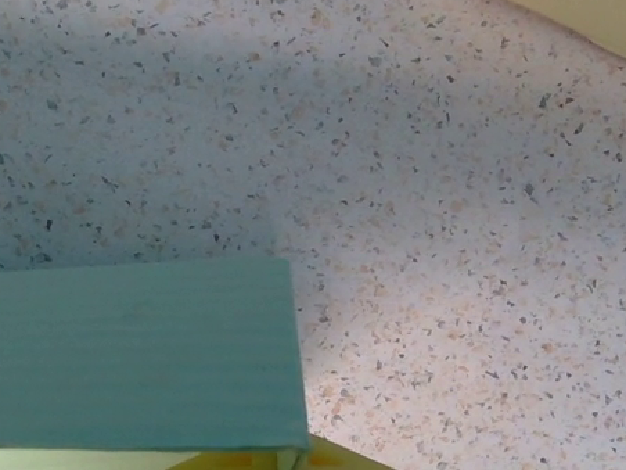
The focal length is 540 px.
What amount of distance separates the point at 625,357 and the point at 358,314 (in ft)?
0.331

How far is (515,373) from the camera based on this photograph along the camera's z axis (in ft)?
0.664

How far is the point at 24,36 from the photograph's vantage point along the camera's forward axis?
0.607ft

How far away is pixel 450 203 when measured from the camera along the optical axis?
20.0cm

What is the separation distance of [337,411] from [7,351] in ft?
0.456

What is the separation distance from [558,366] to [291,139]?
0.128m

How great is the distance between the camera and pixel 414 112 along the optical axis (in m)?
0.198

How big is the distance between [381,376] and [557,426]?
0.069 m

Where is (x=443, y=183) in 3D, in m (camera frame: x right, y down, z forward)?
(0.046, -0.018, 0.200)

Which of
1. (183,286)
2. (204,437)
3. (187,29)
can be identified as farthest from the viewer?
(187,29)

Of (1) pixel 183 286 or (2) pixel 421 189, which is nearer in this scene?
(1) pixel 183 286

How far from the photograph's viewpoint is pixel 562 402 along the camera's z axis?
0.669ft

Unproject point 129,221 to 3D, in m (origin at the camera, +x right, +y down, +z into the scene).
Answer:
(-0.065, -0.005, 0.189)

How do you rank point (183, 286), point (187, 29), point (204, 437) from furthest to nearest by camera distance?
point (187, 29), point (183, 286), point (204, 437)

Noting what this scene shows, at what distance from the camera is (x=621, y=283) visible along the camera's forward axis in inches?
8.11

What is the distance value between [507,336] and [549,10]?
0.373 ft

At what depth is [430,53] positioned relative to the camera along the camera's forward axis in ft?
0.653

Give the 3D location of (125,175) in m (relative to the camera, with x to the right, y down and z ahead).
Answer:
(-0.067, -0.021, 0.188)

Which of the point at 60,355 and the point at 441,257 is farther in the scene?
the point at 441,257

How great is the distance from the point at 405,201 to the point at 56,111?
0.128 metres

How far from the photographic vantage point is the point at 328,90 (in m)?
0.195

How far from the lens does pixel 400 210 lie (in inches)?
7.80

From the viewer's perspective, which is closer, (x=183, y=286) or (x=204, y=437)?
(x=204, y=437)
